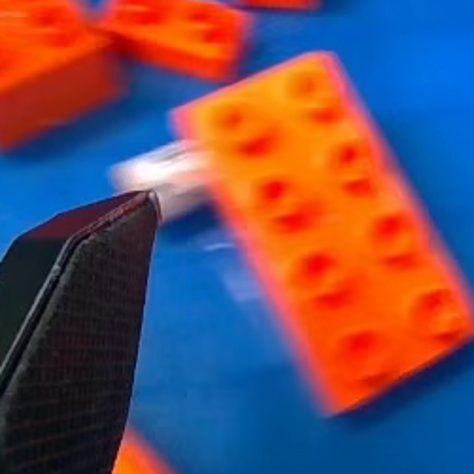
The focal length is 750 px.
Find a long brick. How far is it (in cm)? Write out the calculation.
Position in the image: (325, 221)
Edges: (253, 77), (409, 377)
Size in pixels = √((409 - 253)² + (377 - 77)²) = 338 px
Physical size ≈ 6.6 cm
Depth = focal length × physical size / size in pixels = 750 × 6.6 / 338 = 14.6 cm
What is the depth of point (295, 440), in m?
0.13
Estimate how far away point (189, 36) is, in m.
0.17
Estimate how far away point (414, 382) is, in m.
0.14
